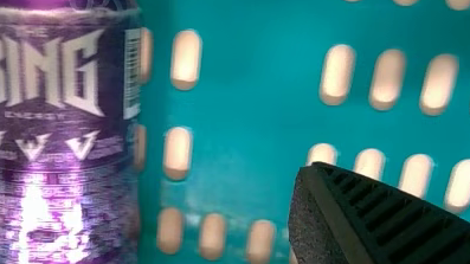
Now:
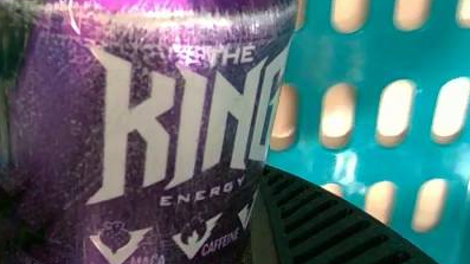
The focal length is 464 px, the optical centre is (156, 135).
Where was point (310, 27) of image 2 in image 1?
[350, 100]
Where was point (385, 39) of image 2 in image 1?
[411, 119]
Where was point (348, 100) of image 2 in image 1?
[375, 164]
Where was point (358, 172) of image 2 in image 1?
hidden
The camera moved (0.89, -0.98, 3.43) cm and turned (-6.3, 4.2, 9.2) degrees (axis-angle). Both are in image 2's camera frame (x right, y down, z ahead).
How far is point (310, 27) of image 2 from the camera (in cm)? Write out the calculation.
Same point in image 1: (350, 100)
Lens distortion: small
Without the rotation = (350, 100) rotated by (6.3, -4.2, -9.2) degrees = (302, 22)
Parallax in x = 302 - 310 = -8 px, too small to triangulate
Depth by eye ≈ 13.7 cm
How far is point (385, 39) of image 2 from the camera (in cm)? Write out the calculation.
Same point in image 1: (411, 119)
Lens distortion: small
Without the rotation = (411, 119) rotated by (6.3, -4.2, -9.2) degrees = (362, 32)
Parallax in x = 362 - 385 = -23 px
Pixels from centre = 362 - 156 = 206 px
Depth = (focal length * move right - pixels from centre * move ahead) / parallax = (464 * 0.89 - 206 * 3.43) / (-23) = (412.96 - 706.58) / (-23) = -293.62 / (-23) = 12.8 cm
